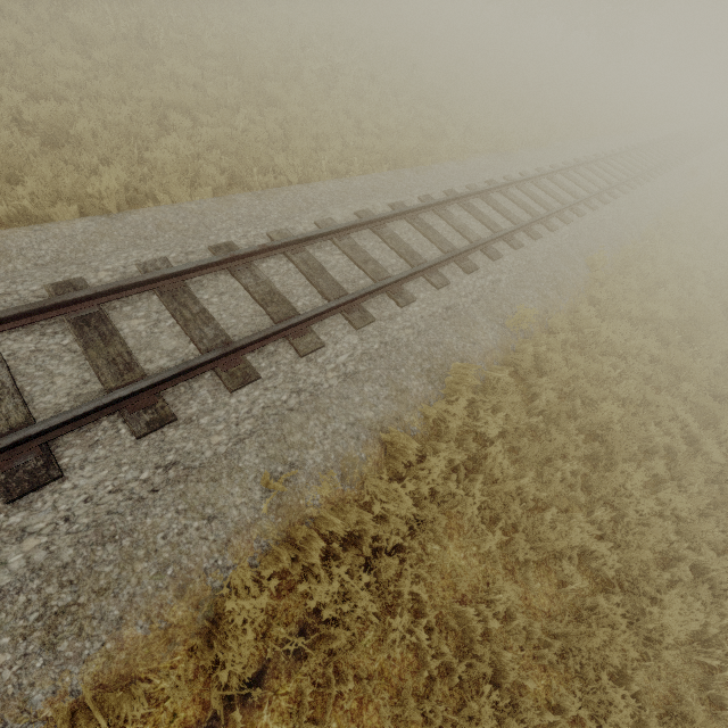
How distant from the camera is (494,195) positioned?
412 inches

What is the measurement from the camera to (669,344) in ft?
31.6

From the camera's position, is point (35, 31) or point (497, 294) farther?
point (35, 31)

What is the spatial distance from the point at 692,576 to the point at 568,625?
2.29 meters

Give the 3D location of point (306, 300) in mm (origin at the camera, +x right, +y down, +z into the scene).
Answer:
(-915, -1005, 5797)

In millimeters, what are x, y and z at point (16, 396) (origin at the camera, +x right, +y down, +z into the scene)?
(-3552, 331, 3721)

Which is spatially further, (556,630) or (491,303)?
(491,303)

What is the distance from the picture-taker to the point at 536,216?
984 cm

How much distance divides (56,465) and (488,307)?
278 inches

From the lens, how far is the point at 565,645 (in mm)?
4391

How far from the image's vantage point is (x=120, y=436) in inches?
151

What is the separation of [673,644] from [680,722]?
85 centimetres

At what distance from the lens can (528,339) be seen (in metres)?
7.25

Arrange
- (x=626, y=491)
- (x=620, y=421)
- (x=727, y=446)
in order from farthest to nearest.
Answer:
1. (x=727, y=446)
2. (x=620, y=421)
3. (x=626, y=491)

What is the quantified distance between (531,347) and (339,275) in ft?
13.0

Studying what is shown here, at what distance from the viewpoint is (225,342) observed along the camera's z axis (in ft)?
15.8

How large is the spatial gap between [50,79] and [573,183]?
1537 centimetres

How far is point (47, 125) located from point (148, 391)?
6.41 meters

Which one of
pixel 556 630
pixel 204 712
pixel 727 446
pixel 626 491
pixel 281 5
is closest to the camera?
pixel 204 712

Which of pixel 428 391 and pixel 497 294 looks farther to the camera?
pixel 497 294

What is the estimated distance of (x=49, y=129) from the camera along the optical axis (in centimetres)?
681

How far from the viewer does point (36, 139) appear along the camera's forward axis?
6.90 meters

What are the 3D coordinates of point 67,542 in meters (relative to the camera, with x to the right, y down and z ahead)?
(-2.70, 1.62, 3.32)
